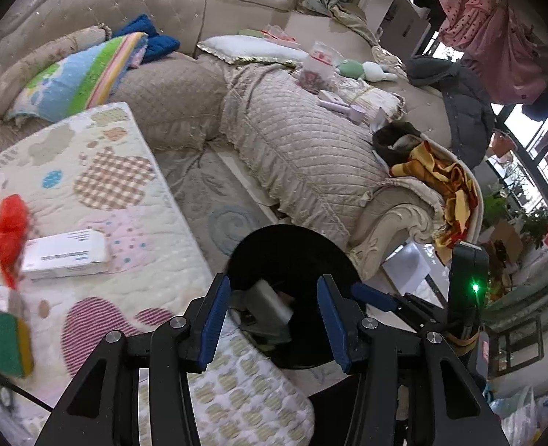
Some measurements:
How much distance separates the camera from the surface at 314,218? Report lengths in centimeters. Leave out the unit.

76.1

Which is more close to camera, the surface at 267,384 or the surface at 333,210?

surface at 267,384

Depth estimate for the surface at 107,213, please. Report lengths in centimeters. Leave out the unit.

22.8

Where along the depth axis is the surface at 273,194, counting from the camera? Report lengths in centimeters. Leave out the unit.

94.0

Between the surface at 333,138 and the surface at 267,381, which is nearer the lens?

surface at 267,381

how far is it the surface at 107,213 to the surface at 333,138
Report lengths in centimeters. Leave out the unit.

69.5

